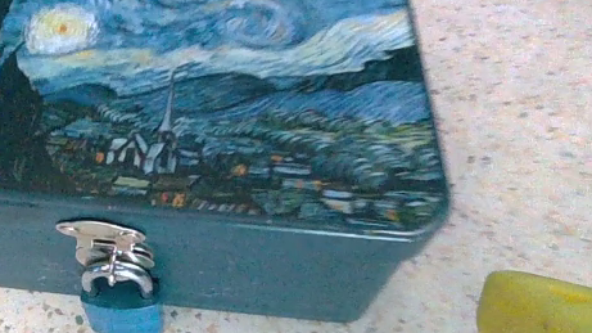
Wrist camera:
The sideways direction that takes the gripper away from the small blue padlock is right.
The move from the rectangular starry-night tin at pixel 203,86 to the small blue padlock at pixel 121,289 in camera left/right, up/down and forward/back is 26 mm to the left, 63 mm down and 11 mm forward.
